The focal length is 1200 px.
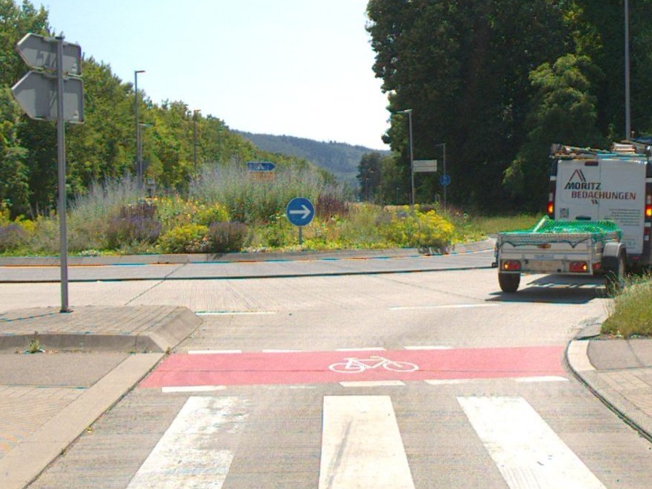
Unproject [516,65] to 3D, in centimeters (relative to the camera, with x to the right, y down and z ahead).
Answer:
(1133, -1013, 7049)

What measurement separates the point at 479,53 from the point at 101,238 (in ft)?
165

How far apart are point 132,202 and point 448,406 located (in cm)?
2240

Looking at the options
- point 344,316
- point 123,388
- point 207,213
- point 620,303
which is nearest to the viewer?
point 123,388

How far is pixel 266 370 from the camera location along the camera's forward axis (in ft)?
34.2

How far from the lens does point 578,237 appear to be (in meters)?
16.3

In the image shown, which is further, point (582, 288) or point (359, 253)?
point (359, 253)

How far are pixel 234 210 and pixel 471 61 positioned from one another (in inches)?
1783

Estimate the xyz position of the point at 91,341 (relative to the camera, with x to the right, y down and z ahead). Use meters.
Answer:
(-2.19, 0.86, 11.54)

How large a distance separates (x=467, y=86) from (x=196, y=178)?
162 ft

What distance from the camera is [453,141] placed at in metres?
74.8

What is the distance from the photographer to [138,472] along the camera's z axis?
6722mm

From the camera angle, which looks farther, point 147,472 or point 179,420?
point 179,420

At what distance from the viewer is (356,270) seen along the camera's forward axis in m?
21.0

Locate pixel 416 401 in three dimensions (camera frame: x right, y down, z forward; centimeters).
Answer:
(66, 109, 876)

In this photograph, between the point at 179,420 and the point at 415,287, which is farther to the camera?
the point at 415,287

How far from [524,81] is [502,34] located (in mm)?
3384

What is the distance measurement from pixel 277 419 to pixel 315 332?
505cm

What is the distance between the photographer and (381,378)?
990 centimetres

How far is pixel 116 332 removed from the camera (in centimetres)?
1191

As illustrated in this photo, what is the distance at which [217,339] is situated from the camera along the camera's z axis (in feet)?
42.1

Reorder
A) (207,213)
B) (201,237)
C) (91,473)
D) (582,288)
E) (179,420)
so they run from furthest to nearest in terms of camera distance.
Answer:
(207,213) > (201,237) > (582,288) > (179,420) > (91,473)

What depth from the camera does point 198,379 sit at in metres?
10.1
